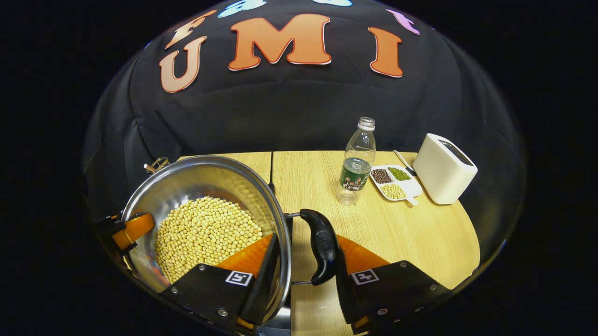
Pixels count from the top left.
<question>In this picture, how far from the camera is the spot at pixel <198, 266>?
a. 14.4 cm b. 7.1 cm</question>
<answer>b. 7.1 cm</answer>
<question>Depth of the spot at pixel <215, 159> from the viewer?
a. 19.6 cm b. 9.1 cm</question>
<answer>a. 19.6 cm</answer>
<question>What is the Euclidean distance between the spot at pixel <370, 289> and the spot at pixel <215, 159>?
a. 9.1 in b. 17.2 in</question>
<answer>a. 9.1 in</answer>
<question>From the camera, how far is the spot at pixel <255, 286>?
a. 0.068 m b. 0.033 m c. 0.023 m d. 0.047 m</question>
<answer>a. 0.068 m</answer>
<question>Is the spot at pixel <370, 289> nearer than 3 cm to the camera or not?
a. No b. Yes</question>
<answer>a. No</answer>
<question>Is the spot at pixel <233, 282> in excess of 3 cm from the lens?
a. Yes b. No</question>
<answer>a. Yes</answer>
